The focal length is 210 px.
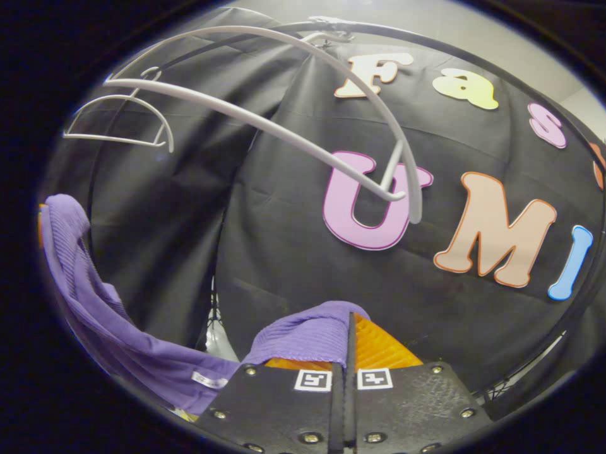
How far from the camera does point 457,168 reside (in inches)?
14.87

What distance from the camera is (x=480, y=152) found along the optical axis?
339 millimetres

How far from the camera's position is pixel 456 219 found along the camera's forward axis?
385 millimetres

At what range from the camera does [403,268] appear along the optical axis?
18.43 inches

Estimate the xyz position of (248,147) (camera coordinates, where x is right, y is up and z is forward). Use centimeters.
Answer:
(-22.2, 34.0, 70.3)

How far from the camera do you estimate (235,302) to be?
696 mm

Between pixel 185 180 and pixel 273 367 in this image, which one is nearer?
pixel 273 367

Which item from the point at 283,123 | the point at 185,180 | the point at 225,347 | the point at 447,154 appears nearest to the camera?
the point at 447,154

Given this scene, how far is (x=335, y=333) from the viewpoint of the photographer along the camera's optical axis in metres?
0.100

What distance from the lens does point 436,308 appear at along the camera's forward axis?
0.413 metres

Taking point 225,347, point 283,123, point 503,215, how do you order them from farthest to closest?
1. point 225,347
2. point 283,123
3. point 503,215

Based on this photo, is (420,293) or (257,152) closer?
(420,293)

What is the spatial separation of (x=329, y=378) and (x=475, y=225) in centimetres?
50.3

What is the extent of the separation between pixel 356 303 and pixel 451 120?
67.7cm

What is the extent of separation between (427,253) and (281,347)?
473 mm

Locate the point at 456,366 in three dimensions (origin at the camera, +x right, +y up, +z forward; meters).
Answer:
(0.450, -0.514, 0.341)

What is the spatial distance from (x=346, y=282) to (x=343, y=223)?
194 millimetres

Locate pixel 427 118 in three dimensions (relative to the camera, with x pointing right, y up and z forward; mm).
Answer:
(335, 365, 420)

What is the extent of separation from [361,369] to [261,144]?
773mm

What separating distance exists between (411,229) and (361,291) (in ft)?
0.794

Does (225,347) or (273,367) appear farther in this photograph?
(225,347)

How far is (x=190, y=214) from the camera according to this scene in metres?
0.626

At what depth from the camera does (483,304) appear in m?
0.346
